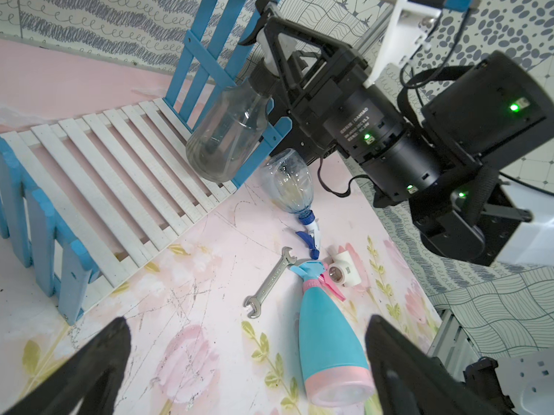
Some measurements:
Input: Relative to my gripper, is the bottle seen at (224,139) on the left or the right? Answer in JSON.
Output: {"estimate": "left"}
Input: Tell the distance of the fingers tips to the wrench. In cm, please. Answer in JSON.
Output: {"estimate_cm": 28.5}
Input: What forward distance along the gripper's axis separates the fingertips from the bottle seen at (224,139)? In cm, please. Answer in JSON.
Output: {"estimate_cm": 23.6}
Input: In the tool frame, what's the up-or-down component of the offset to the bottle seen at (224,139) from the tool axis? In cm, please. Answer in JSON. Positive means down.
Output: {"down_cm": -0.4}
